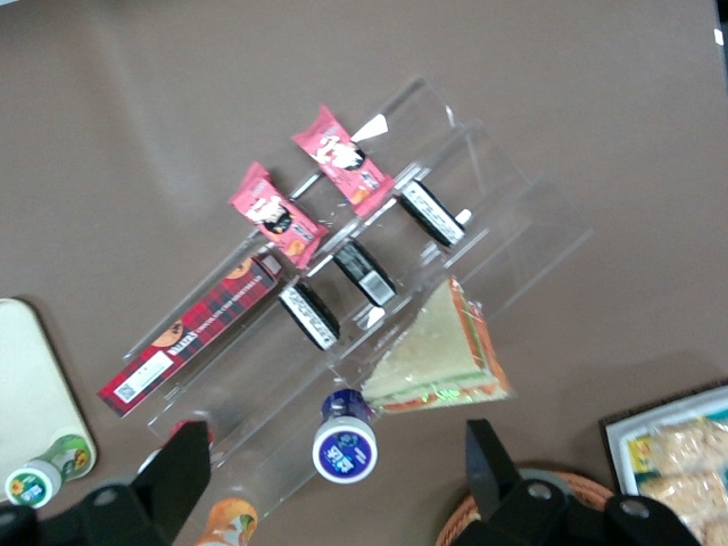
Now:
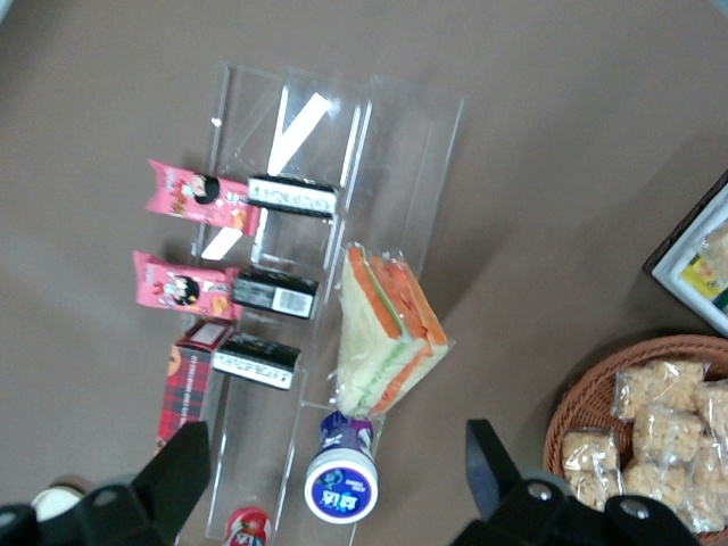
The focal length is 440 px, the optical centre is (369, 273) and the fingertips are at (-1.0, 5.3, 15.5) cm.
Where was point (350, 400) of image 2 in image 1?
[385, 389]
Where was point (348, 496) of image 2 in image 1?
[348, 460]
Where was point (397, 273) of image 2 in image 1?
[477, 318]
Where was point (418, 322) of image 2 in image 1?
[490, 364]
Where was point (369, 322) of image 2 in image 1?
[458, 342]
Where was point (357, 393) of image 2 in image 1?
[398, 387]
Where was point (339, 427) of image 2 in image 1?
[355, 403]
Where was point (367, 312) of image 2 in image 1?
[459, 334]
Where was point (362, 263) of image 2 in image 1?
[459, 296]
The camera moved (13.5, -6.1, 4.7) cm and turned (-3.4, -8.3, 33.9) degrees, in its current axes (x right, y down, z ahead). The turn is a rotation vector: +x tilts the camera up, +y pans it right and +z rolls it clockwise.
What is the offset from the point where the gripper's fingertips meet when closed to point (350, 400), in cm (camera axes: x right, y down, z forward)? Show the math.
Same point in image 1: (385, 389)
Lens distortion: small
With the camera's turn undone = (385, 389) rotated by (3.4, 8.3, -33.9) degrees = (501, 318)
Disparity in x = 501 - 350 = 151 px
Pixels from centre = 501 - 369 = 132 px
Depth = (focal length * move right - pixels from centre * move ahead) / disparity = (440 * 13.5 - 132 * 4.7) / 151 = (5940 - 620.4) / 151 = 5319.6 / 151 = 35.2 cm
Right of the camera = (x - centre x) * depth / focal length = (350 - 369) * 35.2 / 440 = -1.5 cm
Down from the camera = (y - centre y) * depth / focal length = (400 - 273) * 35.2 / 440 = 10.2 cm
Offset = (right, down, depth) - fingertips = (-1.5, 10.2, 35.2) - (-1.0, 5.3, 15.5) = (-0.5, 4.9, 19.7) cm
If I closed now, would that point be between the fingertips? no
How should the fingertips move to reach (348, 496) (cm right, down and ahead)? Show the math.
Same point in image 1: (348, 460)
Lens distortion: small
With the camera's turn undone = (348, 460) rotated by (3.4, 8.3, -33.9) degrees = (509, 397)
Disparity in x = 509 - 348 = 161 px
Pixels from centre = 509 - 369 = 140 px
Depth = (focal length * move right - pixels from centre * move ahead) / disparity = (440 * 13.5 - 140 * 4.7) / 161 = (5940 - 658) / 161 = 5282 / 161 = 32.8 cm
Right of the camera ~ -1.5 cm
Down from the camera ~ 16.8 cm
Offset = (right, down, depth) - fingertips = (-1.5, 16.8, 32.8) - (-1.0, 5.3, 15.5) = (-0.5, 11.5, 17.3) cm
If I closed now, would that point be between the fingertips? no
